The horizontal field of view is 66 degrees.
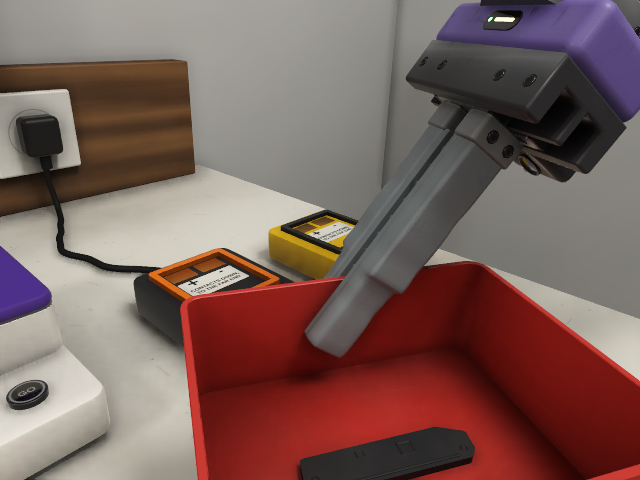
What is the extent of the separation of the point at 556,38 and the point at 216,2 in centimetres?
63.9

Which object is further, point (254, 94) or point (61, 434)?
point (254, 94)

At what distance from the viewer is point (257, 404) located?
0.643 feet

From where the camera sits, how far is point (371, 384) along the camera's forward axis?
0.685 feet

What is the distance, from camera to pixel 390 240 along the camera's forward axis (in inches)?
7.25

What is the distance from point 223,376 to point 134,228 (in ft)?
1.148

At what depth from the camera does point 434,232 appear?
18.4 cm

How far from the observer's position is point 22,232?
1.604ft

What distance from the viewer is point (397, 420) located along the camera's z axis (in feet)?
0.625

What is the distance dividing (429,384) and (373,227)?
7.3 cm

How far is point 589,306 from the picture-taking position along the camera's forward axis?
39.5cm

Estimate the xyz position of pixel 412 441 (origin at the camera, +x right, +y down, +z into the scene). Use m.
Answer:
(0.034, 0.073, 0.177)

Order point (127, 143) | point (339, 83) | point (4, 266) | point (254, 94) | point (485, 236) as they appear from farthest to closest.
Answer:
point (485, 236) → point (339, 83) → point (254, 94) → point (127, 143) → point (4, 266)

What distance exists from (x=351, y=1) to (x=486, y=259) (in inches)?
22.31

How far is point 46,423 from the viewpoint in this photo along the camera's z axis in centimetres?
22.7

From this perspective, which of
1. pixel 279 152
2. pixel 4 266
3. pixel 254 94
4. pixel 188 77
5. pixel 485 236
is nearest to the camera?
pixel 4 266

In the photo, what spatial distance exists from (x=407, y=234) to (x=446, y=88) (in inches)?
2.27

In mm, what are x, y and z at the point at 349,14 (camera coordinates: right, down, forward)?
(54, -411, 889)

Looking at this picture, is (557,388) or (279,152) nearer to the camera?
(557,388)

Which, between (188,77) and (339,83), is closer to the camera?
(188,77)

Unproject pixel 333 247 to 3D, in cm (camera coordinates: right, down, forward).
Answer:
(1.1, 0.6, 40.1)

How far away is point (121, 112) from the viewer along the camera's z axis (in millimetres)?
585

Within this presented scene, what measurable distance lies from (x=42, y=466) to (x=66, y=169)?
0.408m
